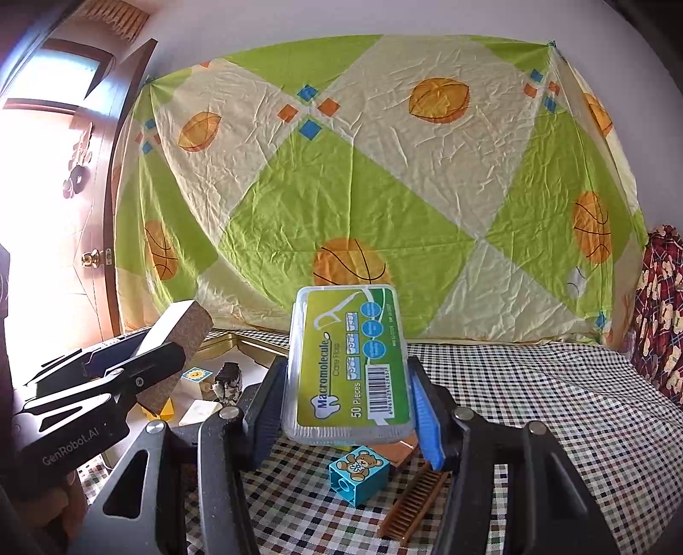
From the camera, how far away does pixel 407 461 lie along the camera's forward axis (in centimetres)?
20.0

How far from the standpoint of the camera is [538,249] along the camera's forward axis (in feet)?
1.342

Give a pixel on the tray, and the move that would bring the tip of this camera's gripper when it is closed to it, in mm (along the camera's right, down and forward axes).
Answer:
(256, 346), offset (-143, 48, 272)

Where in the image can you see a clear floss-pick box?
(347, 362)

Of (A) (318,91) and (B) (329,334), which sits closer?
(B) (329,334)

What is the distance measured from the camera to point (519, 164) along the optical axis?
390 mm

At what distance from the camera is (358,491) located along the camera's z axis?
0.508 ft

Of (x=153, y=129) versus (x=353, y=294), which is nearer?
(x=353, y=294)

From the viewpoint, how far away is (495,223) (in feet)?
1.384

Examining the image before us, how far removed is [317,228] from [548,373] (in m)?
0.495

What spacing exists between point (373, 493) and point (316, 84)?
0.676 metres

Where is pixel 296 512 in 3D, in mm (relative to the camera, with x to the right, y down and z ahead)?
(-38, 170, 149)

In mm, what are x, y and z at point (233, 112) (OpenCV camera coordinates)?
(-264, -430, 471)

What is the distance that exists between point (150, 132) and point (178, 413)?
2.610ft

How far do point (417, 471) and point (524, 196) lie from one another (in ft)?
1.638

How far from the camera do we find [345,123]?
0.441 metres

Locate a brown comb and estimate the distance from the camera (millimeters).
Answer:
[413,503], 146 millimeters

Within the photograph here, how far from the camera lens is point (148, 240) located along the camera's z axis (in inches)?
21.95

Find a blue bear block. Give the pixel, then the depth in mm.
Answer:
(359,473), 166 mm

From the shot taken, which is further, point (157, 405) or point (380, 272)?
point (380, 272)

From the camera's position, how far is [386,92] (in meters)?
0.415
